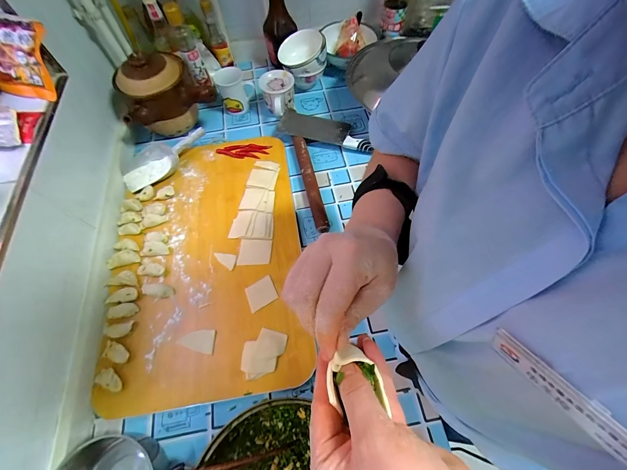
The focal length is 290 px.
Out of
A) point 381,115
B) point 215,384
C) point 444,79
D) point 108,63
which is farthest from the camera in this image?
point 108,63

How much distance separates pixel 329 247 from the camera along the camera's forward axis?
20.3 cm

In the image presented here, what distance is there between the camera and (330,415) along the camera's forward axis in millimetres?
178

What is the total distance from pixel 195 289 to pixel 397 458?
0.515 meters

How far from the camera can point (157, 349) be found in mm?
517

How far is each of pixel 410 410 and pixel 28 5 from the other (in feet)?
3.522

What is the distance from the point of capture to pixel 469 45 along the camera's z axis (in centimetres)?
20.1

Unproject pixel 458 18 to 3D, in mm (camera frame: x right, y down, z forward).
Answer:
(101, -151, 199)

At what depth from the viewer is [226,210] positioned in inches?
25.63

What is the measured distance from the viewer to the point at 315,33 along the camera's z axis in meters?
0.816

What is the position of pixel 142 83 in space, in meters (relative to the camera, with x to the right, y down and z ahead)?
(-0.385, -0.342, 0.643)

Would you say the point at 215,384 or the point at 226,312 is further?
the point at 226,312

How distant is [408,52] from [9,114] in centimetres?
85.0

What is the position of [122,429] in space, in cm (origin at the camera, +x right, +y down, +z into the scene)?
(-31.7, 32.3, 47.4)

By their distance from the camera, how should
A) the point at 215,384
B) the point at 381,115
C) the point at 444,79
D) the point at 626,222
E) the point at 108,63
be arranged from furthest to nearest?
the point at 108,63, the point at 215,384, the point at 381,115, the point at 444,79, the point at 626,222

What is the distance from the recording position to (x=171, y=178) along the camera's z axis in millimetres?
682

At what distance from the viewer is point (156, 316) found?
1.785ft

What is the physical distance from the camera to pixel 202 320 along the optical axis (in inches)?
21.20

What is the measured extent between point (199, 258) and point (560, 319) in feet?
1.890

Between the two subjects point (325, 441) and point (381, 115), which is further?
point (381, 115)

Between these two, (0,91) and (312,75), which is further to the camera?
(312,75)

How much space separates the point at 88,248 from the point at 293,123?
547 millimetres

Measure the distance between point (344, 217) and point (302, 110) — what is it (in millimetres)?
362
